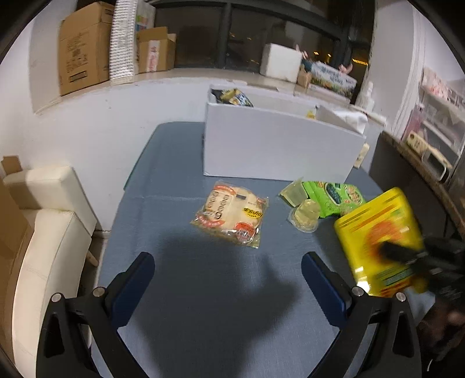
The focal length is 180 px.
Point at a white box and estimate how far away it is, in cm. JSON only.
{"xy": [276, 145], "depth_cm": 25.2}
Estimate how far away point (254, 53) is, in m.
0.723
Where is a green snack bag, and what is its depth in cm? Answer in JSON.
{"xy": [334, 198], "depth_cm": 26.9}
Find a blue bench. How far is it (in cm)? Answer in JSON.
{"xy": [174, 174], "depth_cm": 28.2}
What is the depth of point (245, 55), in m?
0.737
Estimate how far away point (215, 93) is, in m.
0.310
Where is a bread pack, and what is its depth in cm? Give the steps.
Position in the image: (231, 217)
Opposite edges: (204, 203), (261, 222)
Size in the image = sqrt((261 - 204)^2 + (222 - 203)^2) = 60 px
Actual size ≈ 7.4 cm
Depth = focal length * actual size / size in the image = 180 * 7.4 / 60 = 22.2 cm
